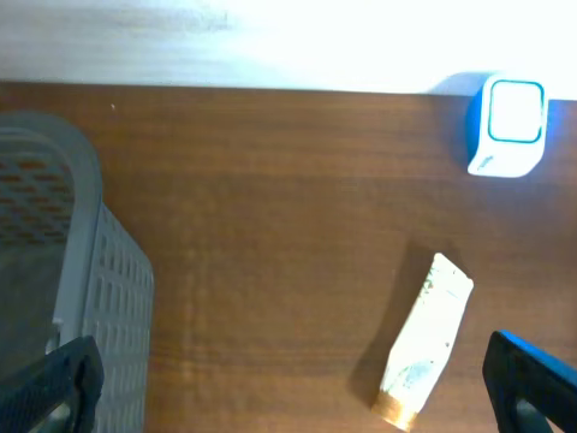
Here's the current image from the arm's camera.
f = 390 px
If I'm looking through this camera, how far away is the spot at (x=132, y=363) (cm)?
42.9
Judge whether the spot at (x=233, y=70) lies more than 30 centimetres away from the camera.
Yes.
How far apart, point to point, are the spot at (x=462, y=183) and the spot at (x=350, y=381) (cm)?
32.9
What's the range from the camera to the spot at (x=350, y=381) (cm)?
49.4
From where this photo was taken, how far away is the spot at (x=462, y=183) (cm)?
57.9
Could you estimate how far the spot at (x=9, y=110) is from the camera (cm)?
63.8
